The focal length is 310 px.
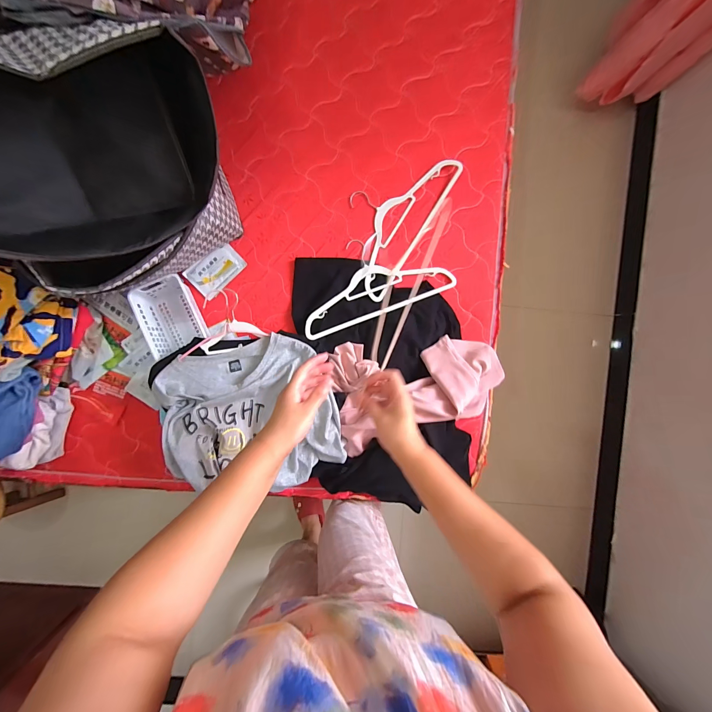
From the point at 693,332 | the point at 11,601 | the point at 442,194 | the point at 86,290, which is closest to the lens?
the point at 86,290

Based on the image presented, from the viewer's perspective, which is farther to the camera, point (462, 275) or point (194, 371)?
point (462, 275)

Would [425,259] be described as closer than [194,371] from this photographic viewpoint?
No

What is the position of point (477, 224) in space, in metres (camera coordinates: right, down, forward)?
(0.316, -0.341, 0.816)

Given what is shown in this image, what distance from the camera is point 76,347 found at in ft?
2.431

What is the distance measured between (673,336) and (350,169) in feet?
3.801

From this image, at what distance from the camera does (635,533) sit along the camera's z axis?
1076mm

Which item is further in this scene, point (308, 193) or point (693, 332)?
point (693, 332)

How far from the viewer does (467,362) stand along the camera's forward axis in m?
0.783

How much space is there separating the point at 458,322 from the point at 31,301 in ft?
3.181

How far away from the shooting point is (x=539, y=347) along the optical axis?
141.5 cm

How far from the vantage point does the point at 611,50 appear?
1.028 metres

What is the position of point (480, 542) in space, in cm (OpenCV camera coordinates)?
(15.1, 22.8, 38.3)

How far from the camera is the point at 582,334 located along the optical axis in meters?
1.308

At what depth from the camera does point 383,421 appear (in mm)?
443

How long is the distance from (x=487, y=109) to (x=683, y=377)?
1005mm

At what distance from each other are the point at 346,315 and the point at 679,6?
1211 mm

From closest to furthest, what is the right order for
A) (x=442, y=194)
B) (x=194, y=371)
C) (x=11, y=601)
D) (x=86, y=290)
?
(x=86, y=290), (x=194, y=371), (x=442, y=194), (x=11, y=601)

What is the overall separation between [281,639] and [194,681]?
0.068 meters

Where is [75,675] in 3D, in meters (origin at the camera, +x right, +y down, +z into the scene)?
(-0.212, 0.241, 0.236)

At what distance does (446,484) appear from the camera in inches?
16.35

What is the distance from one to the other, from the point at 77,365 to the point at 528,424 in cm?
159.9

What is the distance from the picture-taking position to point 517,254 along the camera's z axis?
1.467m
